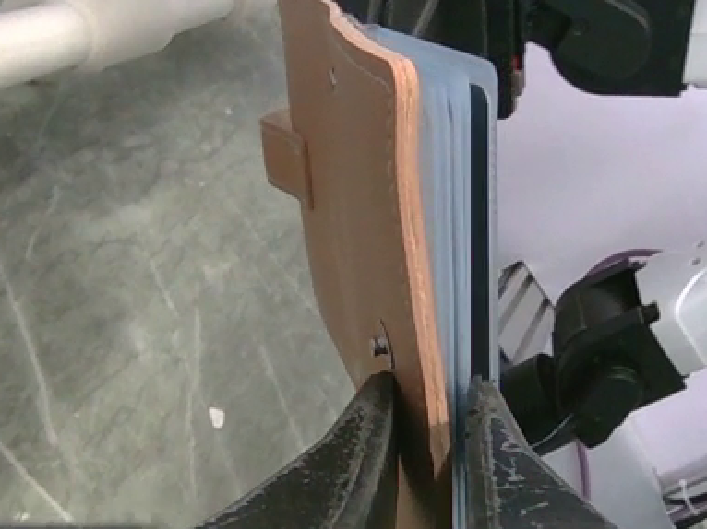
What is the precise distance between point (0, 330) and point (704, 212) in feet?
2.005

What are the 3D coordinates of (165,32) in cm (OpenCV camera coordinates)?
(-8.6, -10.9, 39.5)

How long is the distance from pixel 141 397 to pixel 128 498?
0.148 ft

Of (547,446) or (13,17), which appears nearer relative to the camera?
(13,17)

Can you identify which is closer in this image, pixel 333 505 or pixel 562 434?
pixel 333 505

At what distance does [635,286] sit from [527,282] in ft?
1.025

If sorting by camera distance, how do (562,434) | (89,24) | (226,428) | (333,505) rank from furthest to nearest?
1. (562,434)
2. (226,428)
3. (89,24)
4. (333,505)

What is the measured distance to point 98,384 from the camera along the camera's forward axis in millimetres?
327

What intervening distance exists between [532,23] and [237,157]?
0.211 m

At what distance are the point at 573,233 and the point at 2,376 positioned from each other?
1.915 ft

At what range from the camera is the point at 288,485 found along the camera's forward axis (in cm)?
9.4

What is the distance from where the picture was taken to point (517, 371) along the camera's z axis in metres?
0.508

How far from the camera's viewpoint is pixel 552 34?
343 millimetres

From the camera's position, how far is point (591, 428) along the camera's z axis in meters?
0.467

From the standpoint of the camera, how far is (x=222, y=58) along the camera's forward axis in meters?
0.538

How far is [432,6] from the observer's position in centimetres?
25.4

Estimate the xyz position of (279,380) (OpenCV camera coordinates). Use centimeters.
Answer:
(-3.6, 5.9, 41.3)

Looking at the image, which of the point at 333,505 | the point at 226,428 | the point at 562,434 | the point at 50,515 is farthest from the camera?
the point at 562,434

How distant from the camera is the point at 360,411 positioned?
0.121 metres

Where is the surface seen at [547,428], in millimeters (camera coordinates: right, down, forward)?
(122, 103, 485)

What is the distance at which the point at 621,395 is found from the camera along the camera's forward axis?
1.467ft

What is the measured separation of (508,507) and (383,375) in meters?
0.057
